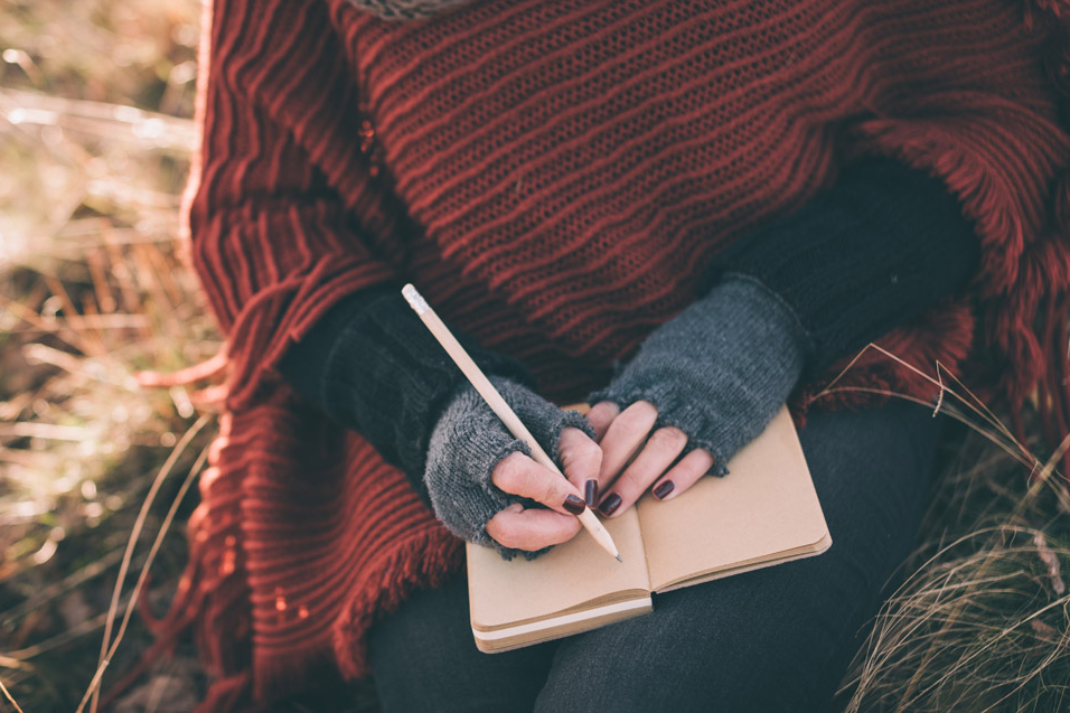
The segment joining the open notebook seen at (655, 550) and the wooden pencil seen at (499, 407) has a length of 10.5 cm.
The dark gray fingerless glove seen at (715, 368) is roughly 7.4 cm across.
A grasp on the wooden pencil requires a jaw opening of about 0.8 cm.
The length of the open notebook is about 17.8 cm.
The longest side of the wooden pencil is approximately 16.6 cm.
